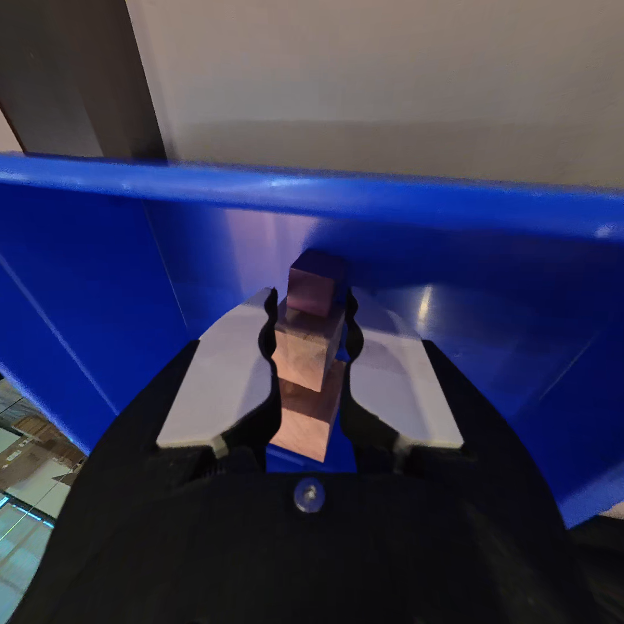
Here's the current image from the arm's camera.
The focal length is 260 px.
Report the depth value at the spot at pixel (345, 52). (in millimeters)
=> About 101 mm from the camera.
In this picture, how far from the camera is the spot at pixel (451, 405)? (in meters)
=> Roughly 0.07 m.
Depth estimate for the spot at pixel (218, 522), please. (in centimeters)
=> Around 5 cm.
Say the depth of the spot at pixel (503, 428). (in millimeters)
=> I'd estimate 64 mm.
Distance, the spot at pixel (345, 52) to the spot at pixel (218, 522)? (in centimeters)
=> Looks like 15 cm.
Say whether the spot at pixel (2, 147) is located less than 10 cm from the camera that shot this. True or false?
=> false
